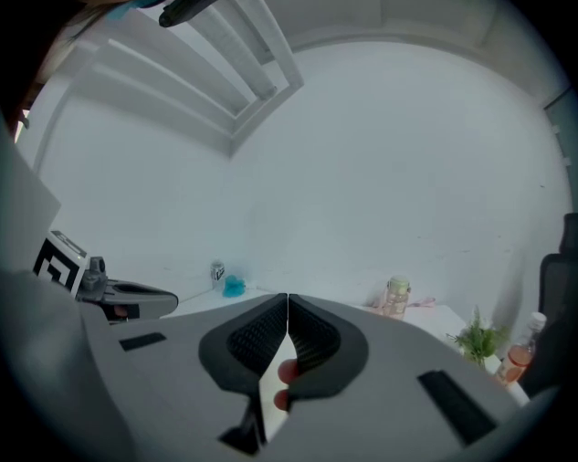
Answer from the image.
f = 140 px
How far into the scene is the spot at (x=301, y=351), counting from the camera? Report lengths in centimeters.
8.5 cm
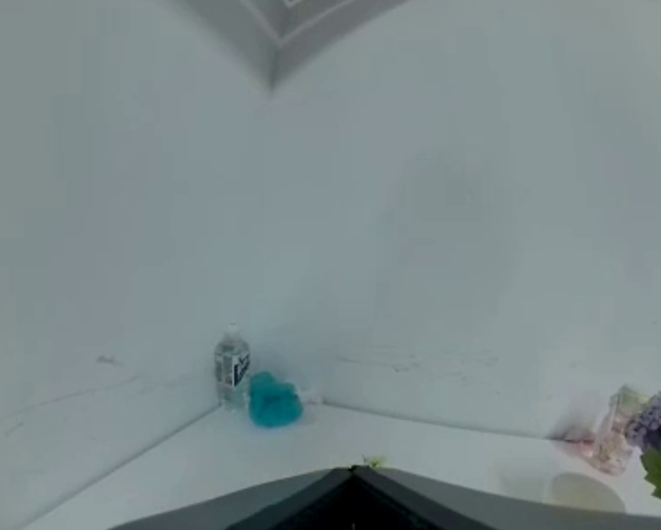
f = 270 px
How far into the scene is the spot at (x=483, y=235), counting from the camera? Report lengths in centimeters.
53.2 cm
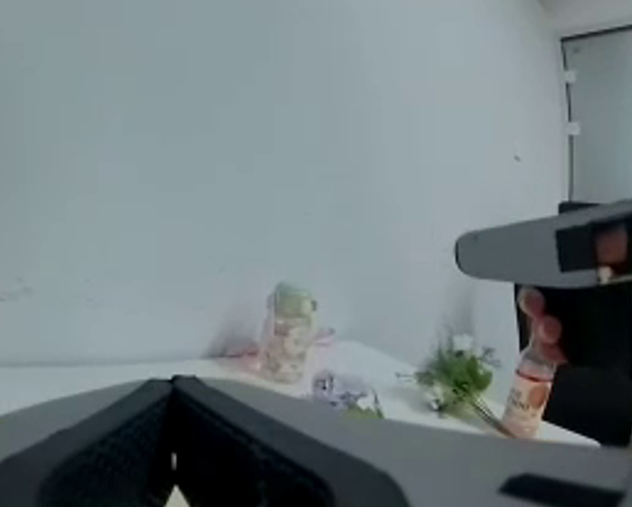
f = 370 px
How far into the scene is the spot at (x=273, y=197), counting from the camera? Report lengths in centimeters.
78.2 cm
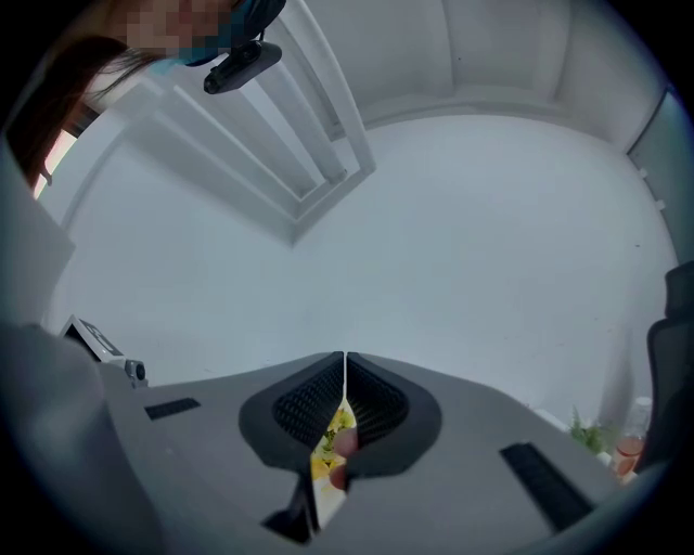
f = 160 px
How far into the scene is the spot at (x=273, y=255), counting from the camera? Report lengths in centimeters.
81.6 cm
